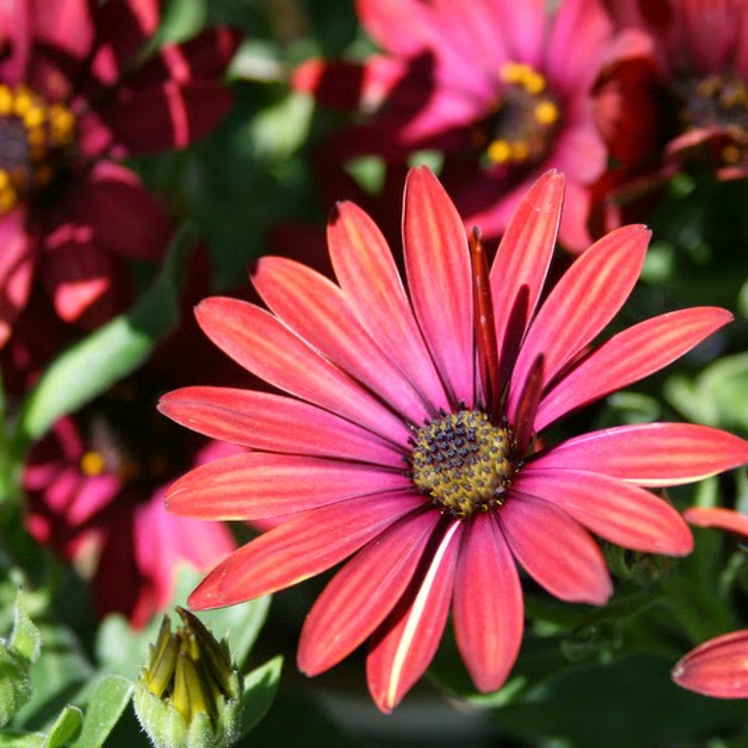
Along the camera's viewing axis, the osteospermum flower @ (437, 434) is 226 millimetres out.
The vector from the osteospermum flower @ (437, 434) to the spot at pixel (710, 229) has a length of 78 millimetres.
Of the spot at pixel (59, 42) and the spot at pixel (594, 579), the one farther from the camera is the spot at pixel (59, 42).
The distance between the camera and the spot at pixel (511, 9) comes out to 280 millimetres.
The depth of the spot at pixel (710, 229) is 291 millimetres.
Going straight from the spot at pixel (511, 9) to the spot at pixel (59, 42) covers 60 millimetres.
